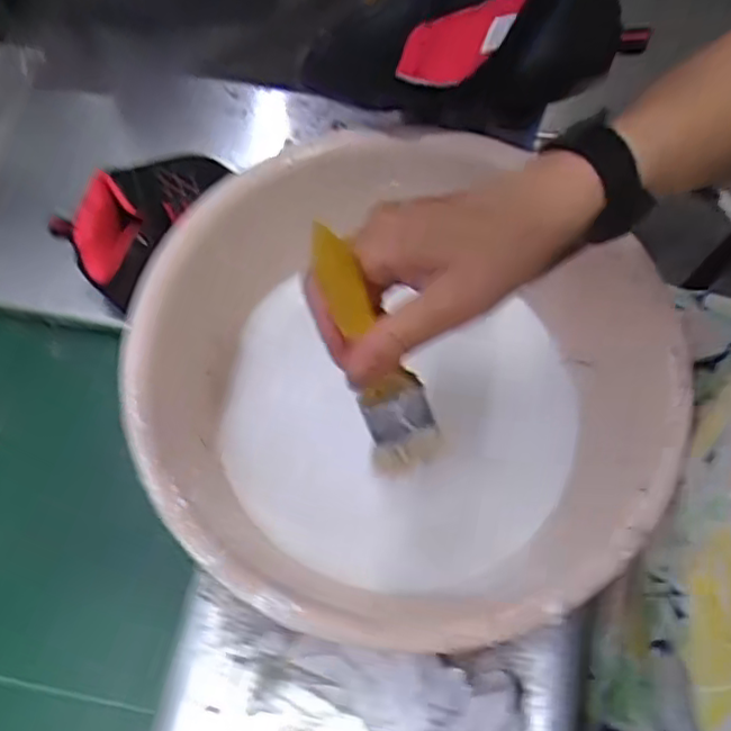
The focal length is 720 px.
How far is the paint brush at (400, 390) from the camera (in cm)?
35.7
